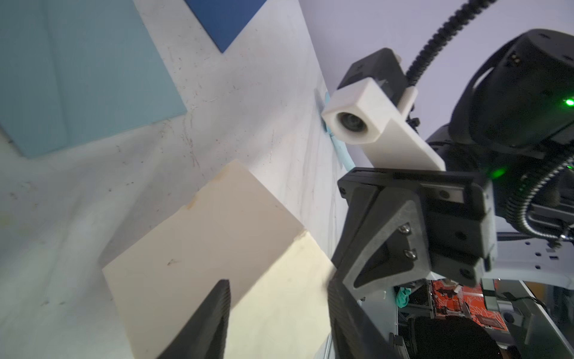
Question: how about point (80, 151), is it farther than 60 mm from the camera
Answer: Yes

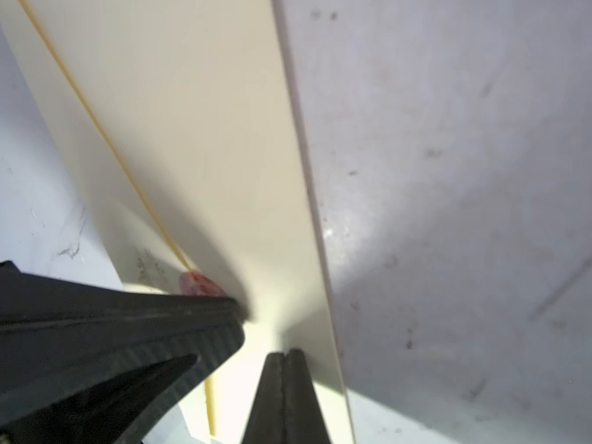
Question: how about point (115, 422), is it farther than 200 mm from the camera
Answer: No

